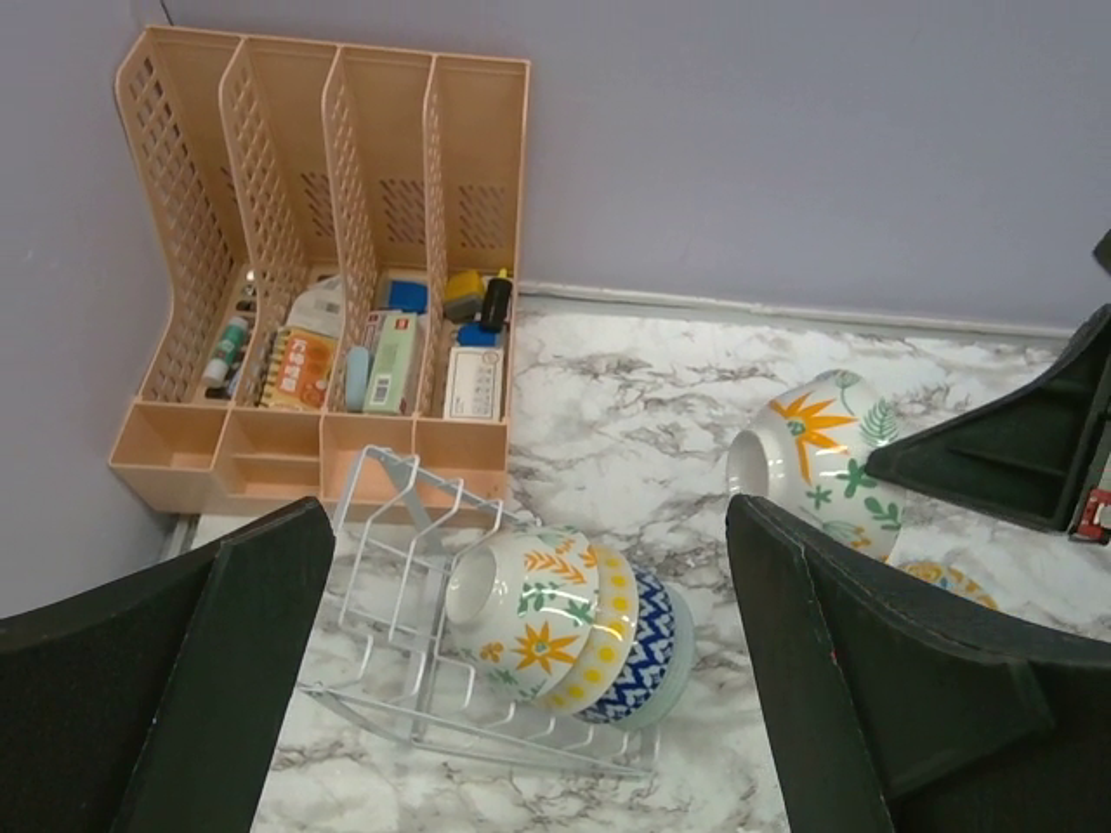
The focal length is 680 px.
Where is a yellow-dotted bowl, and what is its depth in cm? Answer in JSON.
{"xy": [599, 663], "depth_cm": 42.1}
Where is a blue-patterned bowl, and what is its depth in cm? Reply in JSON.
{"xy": [643, 675], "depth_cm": 44.5}
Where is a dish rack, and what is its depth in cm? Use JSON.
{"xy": [403, 686], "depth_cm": 56.0}
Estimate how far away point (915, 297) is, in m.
0.81
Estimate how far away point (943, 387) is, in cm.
78.8
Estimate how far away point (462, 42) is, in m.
0.59
